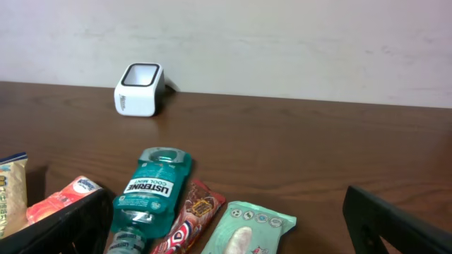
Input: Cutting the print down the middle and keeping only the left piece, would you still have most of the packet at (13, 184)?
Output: Yes.
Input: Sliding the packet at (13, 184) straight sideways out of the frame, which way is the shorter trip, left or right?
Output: Left.
